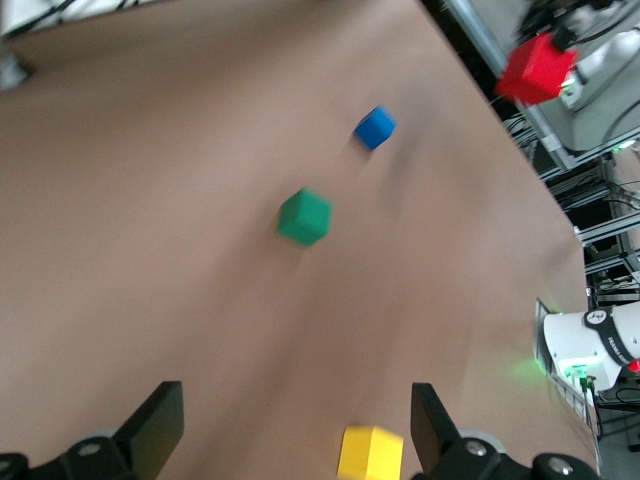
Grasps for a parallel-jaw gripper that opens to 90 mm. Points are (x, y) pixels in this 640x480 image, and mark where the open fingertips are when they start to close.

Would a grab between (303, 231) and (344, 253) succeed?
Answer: No

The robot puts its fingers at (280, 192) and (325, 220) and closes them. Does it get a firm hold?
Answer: Yes

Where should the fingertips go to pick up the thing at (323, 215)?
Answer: [[276, 217], [321, 242]]

